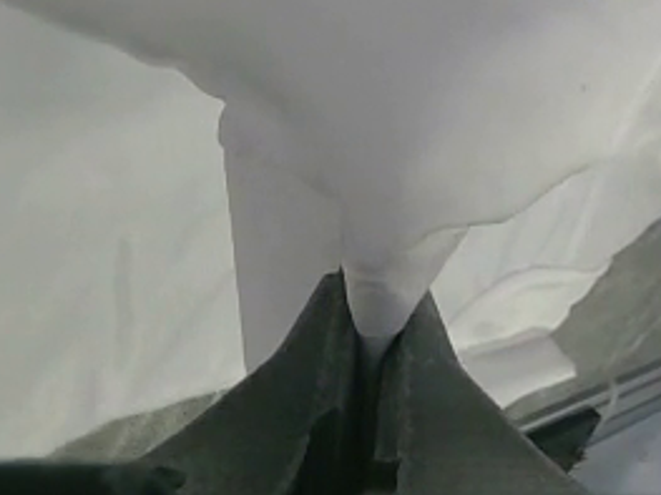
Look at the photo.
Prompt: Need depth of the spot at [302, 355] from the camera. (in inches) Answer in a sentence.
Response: Its depth is about 4.3 inches.

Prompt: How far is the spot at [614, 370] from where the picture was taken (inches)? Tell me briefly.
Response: 29.0 inches.

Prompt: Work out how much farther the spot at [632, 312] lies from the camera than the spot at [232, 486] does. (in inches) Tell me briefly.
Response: Looks like 24.2 inches.

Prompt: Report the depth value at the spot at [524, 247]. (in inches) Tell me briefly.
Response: 20.4 inches.

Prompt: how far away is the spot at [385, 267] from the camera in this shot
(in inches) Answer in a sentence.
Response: The spot at [385, 267] sits about 5.5 inches away.

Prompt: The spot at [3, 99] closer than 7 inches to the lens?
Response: no

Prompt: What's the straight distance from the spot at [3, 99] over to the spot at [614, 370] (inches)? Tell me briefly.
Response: About 22.5 inches, straight-line.

